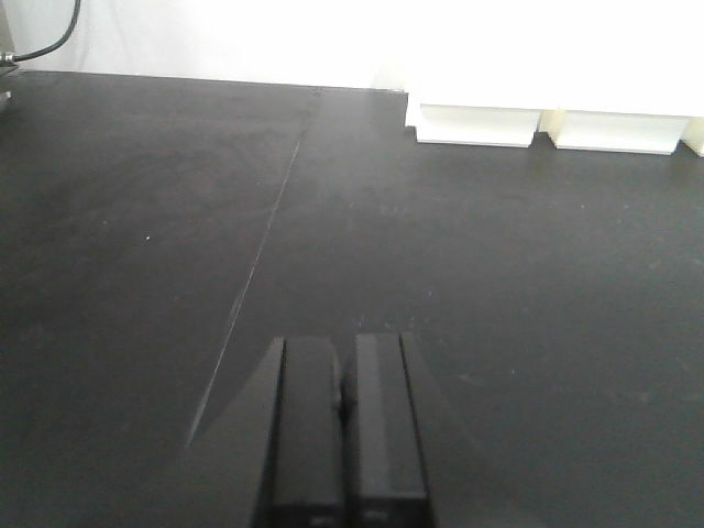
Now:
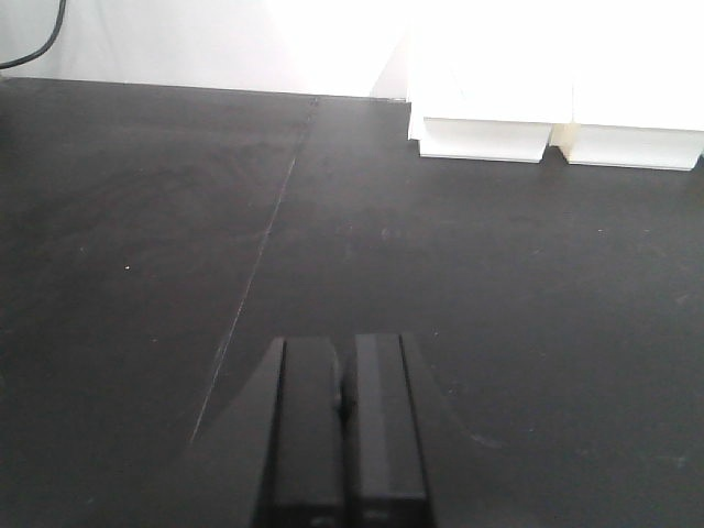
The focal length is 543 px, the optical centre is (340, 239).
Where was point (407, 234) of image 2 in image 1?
[404, 210]
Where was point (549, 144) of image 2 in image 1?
[538, 130]
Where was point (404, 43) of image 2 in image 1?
[402, 36]
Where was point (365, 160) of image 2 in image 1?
[365, 145]
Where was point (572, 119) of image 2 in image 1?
[559, 105]
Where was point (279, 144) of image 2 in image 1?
[284, 131]
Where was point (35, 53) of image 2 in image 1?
[51, 46]
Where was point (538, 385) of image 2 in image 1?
[520, 336]
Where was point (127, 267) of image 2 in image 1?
[147, 238]
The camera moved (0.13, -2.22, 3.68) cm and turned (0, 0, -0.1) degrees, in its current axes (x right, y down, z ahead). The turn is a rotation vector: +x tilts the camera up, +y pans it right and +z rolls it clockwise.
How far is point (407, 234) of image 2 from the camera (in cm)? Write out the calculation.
Same point in image 1: (404, 210)
Lens distortion: small
Without the rotation = (404, 210) rotated by (0, 0, 0.1) degrees = (404, 210)
Shift in y = 210 - 234 = -24 px
Pixels from centre = 210 - 239 = -29 px
Depth = (focal length · move down - pixels from centre · move ahead) / shift = (543 · (-2.22) - (-29) · 3.68) / (-24) = (-1205.46 - (-106.72)) / (-24) = -1098.74 / (-24) = 45.8 cm
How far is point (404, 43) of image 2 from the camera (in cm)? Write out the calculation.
Same point in image 1: (402, 36)
Lens distortion: small
Without the rotation = (402, 36) rotated by (0, 0, 0.1) degrees = (402, 36)
Shift in y = 36 - 43 = -7 px, too small to triangulate
Estimated depth ≈ 73.3 cm
